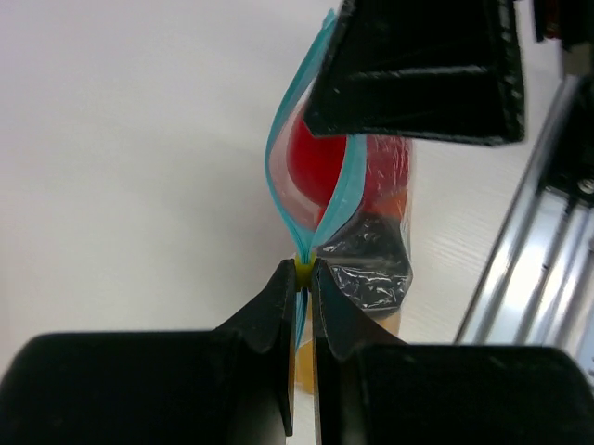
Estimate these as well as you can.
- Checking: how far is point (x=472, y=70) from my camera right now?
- The estimated depth of point (x=472, y=70) from the camera is 0.09 meters.
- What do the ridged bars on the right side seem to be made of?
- They look like shiny silver metal, probably aluminum.
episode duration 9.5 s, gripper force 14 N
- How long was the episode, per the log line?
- The episode lasted 9.5 s.
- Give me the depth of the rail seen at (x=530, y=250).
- The rail seen at (x=530, y=250) lies at roughly 0.32 meters from the camera.
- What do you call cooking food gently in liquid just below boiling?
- Simmering
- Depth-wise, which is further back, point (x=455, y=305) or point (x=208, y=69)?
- Between point (x=455, y=305) and point (x=208, y=69), the more distant from the lens is point (x=208, y=69).
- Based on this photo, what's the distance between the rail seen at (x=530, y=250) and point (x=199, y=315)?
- In the real scene, the rail seen at (x=530, y=250) and point (x=199, y=315) are separated by 0.30 meters, point to point.
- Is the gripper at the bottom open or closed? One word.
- Closed
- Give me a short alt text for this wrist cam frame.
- Black gripper fingers meet at a light blue strip in front of a partly clear bag with red and black on it, over a pale surface.
